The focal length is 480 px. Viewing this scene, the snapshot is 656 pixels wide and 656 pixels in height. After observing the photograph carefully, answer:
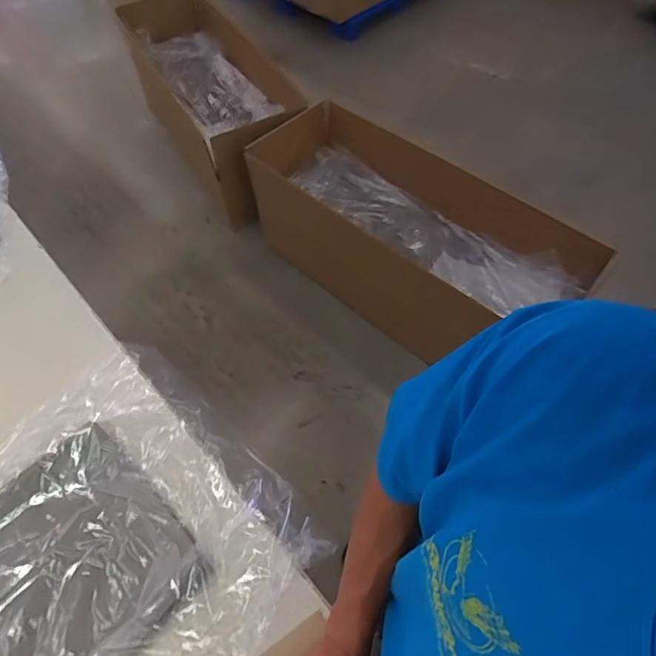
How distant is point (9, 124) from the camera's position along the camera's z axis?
5.942ft

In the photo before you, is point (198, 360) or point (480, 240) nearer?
point (480, 240)

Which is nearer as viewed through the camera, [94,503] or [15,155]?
[94,503]

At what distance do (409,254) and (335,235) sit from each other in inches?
9.53

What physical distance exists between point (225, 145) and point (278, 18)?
1336 mm

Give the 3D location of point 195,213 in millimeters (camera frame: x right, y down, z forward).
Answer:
(-509, -441, 1849)

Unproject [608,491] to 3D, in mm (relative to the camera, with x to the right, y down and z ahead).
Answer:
(119, 69, 203)

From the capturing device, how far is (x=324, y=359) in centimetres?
155.7

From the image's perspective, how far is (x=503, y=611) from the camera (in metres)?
0.24

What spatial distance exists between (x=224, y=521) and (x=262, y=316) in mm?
1083

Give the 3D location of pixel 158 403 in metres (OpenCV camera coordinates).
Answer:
(-0.253, 0.112, 0.715)

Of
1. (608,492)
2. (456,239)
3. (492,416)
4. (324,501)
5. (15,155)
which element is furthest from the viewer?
(15,155)

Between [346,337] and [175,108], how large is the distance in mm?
1054

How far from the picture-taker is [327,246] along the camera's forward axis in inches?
59.77

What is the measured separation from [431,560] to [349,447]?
112.3cm

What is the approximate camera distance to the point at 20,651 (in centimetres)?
54.7

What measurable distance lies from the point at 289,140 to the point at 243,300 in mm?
551

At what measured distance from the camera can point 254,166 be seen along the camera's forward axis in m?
1.42

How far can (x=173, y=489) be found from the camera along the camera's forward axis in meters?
0.63

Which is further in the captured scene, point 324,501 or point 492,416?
point 324,501

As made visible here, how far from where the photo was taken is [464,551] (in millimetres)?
268

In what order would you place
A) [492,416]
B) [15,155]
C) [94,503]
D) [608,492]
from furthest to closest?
[15,155] → [94,503] → [492,416] → [608,492]

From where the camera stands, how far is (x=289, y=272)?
169.2 centimetres
